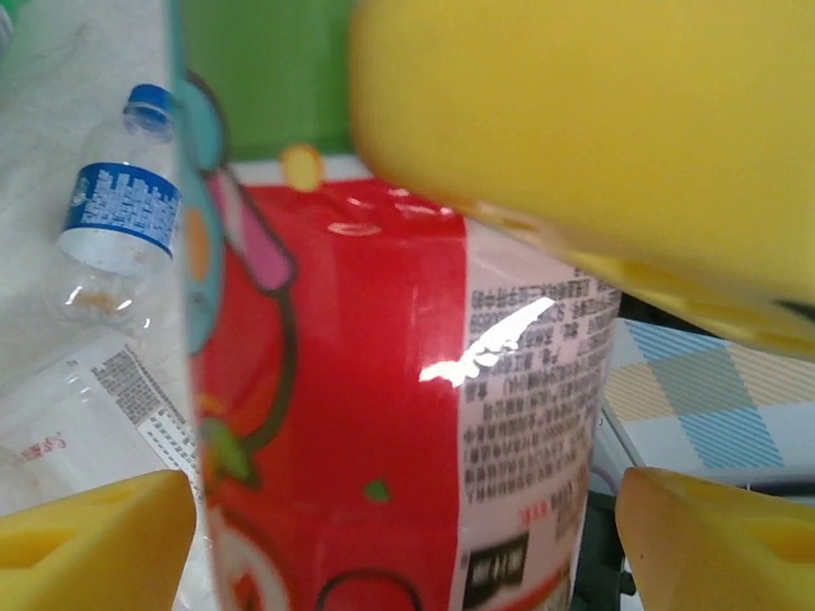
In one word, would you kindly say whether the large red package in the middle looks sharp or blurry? Blurry
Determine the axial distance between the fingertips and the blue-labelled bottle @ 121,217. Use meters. 0.187 m
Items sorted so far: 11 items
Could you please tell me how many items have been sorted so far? So far, 11 items have been sorted.
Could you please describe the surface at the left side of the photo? It is a pale, whitish surface with a few items lying on it.
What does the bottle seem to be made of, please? Clear plastic
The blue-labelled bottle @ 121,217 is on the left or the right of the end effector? left
